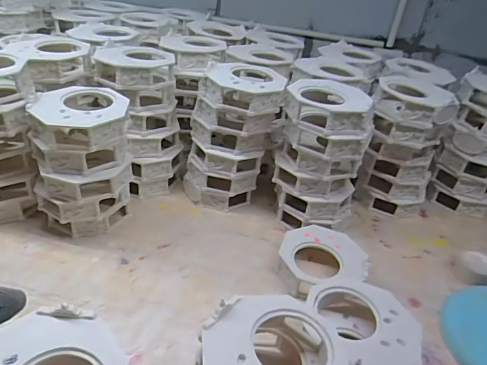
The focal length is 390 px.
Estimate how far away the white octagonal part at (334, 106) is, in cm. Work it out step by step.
Opposite edges: (284, 101), (373, 112)
Physical span ≈ 12.9 cm
Apparent span = √((373 - 284)² + (112 - 101)²) = 90 px
Distance from the camera = focal length · physical span / apparent span = 390 · 12.9 / 90 = 55.9 cm
